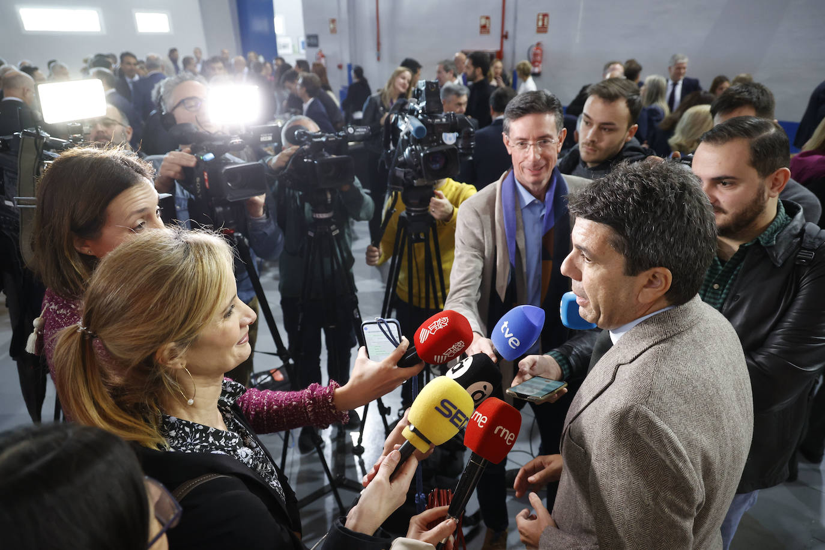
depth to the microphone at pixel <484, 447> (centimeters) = 85.1
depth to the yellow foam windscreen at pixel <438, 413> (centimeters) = 84.1
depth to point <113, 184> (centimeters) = 115.1
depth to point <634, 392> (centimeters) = 75.8
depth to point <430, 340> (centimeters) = 95.4
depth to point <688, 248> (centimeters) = 80.8
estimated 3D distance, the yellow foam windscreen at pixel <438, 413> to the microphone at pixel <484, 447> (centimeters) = 8.7
